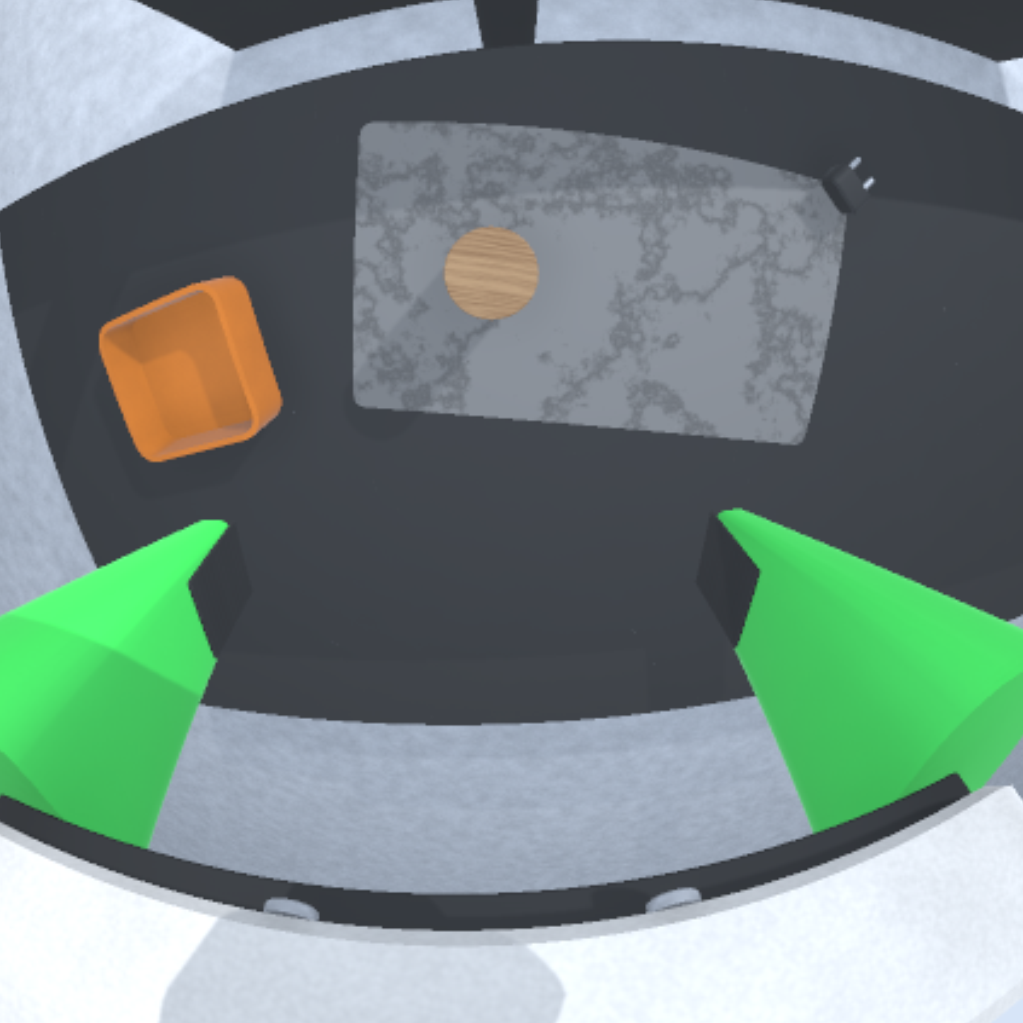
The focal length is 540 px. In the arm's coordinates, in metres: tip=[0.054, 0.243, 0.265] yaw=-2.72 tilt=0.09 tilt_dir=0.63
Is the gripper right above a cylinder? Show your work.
Cylinder: at (492, 272)
Spot straight below the gripper: (504, 319)
Offset right in the image ≈ -0.006 m
Offset up in the image ≈ 0.040 m
Image right, in the arm's axes = (cos(yaw), sin(yaw)) = (cos(-2.72), sin(-2.72)) = (-0.912, -0.409)
Image up, in the arm's axes = (-sin(yaw), cos(yaw)) = (0.409, -0.912)
Move = offset right × image right + offset up × image up = -0.006 × (-0.912, -0.409) + 0.040 × (0.409, -0.912) = (0.022, -0.034) m
Target = tip + move = (0.054, 0.243) + (0.022, -0.034) = (0.076, 0.209) m
Length of the move = √(0.022² + (-0.034)²) = 0.040 m
Lined up (within 0.02 m)? 0.040 ≥ 0.02, so no
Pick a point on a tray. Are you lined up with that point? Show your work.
Tray: at (192, 371)
Spot straight below the gripper: (504, 319)
Offset right in the image ≈ -0.258 m
Offset up in the image ≈ -0.033 m
Image right, in the arm's axes = (cos(yaw), sin(yaw)) = (cos(-2.72), sin(-2.72)) = (-0.912, -0.409)
Image up, in the arm's axes = (-sin(yaw), cos(yaw)) = (0.409, -0.912)
Move = offset right × image right + offset up × image up = -0.258 × (-0.912, -0.409) + (-0.033) × (0.409, -0.912) = (0.222, 0.136) m
Target = tip + move = (0.054, 0.243) + (0.222, 0.136) = (0.276, 0.379) m
Length of the move = √(0.222² + 0.136²) = 0.260 m
Lined up (within 0.02 m)? 0.260 ≥ 0.02, so no
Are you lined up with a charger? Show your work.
Charger: at (845, 187)
Spot straight below the gripper: (504, 319)
Offset right in the image ≈ 0.247 m
Offset up in the image ≈ 0.116 m
Image right, in the arm's axes = (cos(yaw), sin(yaw)) = (cos(-2.72), sin(-2.72)) = (-0.912, -0.409)
Image up, in the arm's axes = (-sin(yaw), cos(yaw)) = (0.409, -0.912)
Move = offset right × image right + offset up × image up = 0.247 × (-0.912, -0.409) + 0.116 × (0.409, -0.912) = (-0.178, -0.207) m
Target = tip + move = (0.054, 0.243) + (-0.178, -0.207) = (-0.124, 0.036) m
Length of the move = √((-0.178)² + (-0.207)²) = 0.273 m
Lined up (within 0.02 m)? 0.273 ≥ 0.02, so no
